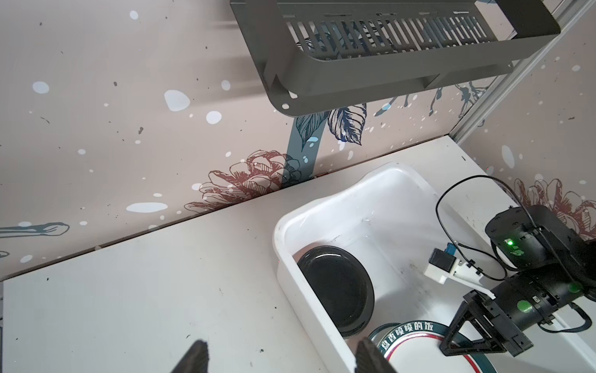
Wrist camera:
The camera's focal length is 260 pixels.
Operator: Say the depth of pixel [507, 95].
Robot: Roughly 79 centimetres from the viewpoint.
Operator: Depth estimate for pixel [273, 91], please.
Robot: I'd say 23 centimetres.
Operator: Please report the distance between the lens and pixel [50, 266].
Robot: Estimated at 40 centimetres.
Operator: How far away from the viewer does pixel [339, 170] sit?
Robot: Roughly 71 centimetres from the viewpoint.
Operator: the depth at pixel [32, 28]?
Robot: Maybe 22 centimetres.
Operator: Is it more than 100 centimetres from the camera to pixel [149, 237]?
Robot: no
